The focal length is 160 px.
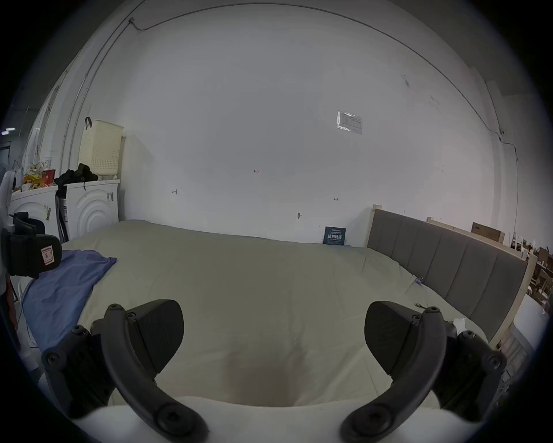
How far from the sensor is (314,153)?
1103 mm

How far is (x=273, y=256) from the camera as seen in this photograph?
83.9 centimetres

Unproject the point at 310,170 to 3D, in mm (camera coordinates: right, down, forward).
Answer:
(241, -373, 1125)

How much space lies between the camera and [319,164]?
111.9cm

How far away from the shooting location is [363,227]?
1217 millimetres

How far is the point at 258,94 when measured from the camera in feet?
3.256

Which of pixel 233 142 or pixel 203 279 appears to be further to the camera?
pixel 233 142

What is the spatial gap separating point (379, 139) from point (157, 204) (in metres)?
1.925

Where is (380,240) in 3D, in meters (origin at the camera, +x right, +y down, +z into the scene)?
(0.720, 0.126, 0.992)

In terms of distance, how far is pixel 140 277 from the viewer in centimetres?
43.4

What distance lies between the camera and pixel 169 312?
6.4cm

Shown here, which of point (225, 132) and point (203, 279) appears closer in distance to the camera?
point (203, 279)

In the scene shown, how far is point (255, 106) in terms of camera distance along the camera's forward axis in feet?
3.331

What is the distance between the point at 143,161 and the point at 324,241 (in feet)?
5.494

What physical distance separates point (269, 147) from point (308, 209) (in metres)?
0.532

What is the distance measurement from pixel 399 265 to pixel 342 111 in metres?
1.167

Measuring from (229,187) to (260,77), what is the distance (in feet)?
3.070

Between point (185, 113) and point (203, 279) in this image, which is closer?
point (203, 279)

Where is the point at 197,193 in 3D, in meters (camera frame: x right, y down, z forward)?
(-0.595, -0.214, 1.124)

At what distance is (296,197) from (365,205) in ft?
1.871

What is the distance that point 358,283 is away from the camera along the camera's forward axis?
0.606 meters
